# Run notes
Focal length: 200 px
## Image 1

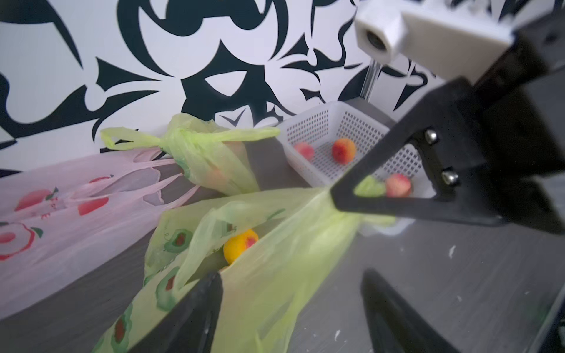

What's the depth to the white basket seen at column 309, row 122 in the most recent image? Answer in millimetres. 566 mm.
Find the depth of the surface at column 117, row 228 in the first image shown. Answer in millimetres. 390 mm.
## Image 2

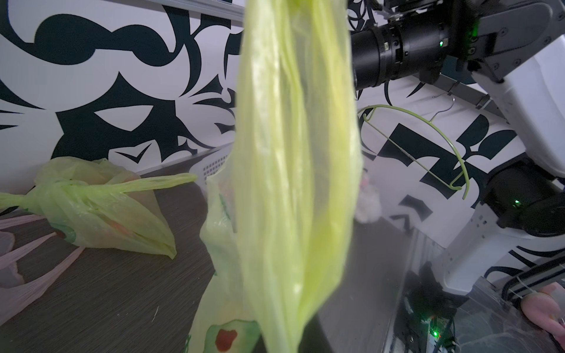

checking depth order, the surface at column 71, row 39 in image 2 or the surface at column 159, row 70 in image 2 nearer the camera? The surface at column 71, row 39 in image 2.
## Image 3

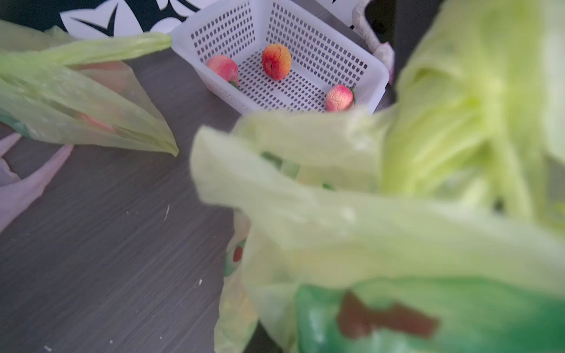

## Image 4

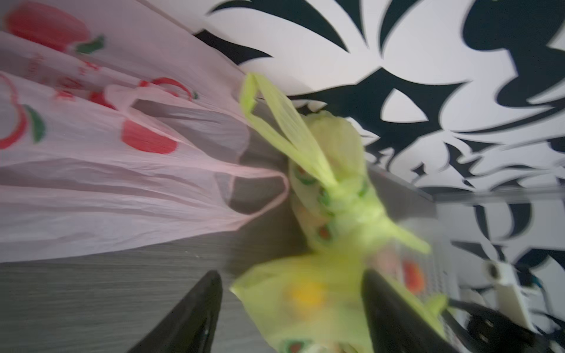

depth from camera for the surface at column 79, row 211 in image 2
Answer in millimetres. 299 mm.
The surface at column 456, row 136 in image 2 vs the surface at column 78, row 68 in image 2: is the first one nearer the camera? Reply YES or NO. NO.
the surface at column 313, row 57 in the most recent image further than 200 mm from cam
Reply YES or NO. YES.
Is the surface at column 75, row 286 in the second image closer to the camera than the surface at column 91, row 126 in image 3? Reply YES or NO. NO.
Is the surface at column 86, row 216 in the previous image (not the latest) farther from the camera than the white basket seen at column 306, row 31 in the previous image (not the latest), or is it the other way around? The white basket seen at column 306, row 31 in the previous image (not the latest).
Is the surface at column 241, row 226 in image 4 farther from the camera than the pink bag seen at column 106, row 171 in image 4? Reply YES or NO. YES.
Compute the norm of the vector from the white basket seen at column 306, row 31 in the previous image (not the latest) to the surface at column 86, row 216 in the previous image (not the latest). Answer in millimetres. 513 mm.
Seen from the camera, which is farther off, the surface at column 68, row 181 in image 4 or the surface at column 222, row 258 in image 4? The surface at column 222, row 258 in image 4.
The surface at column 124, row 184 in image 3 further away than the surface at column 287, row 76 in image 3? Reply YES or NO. NO.
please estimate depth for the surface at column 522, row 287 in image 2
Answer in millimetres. 602 mm.
